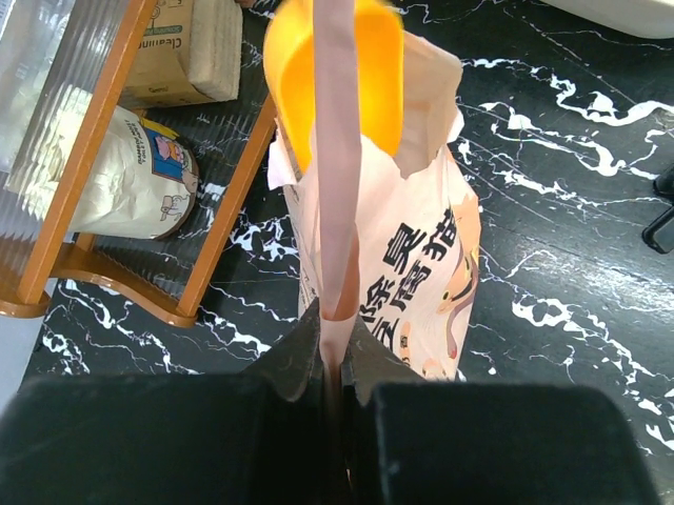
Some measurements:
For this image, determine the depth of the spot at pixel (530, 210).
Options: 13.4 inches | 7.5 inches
13.4 inches
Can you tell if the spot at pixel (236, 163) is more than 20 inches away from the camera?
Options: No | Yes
No
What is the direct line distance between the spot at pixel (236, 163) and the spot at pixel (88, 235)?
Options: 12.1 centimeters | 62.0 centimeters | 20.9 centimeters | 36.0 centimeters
20.9 centimeters
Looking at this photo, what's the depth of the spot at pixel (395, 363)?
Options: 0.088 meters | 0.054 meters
0.088 meters
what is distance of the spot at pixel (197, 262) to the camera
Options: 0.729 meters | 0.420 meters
0.420 meters
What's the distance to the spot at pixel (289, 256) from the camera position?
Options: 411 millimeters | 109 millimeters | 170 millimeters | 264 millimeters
411 millimeters
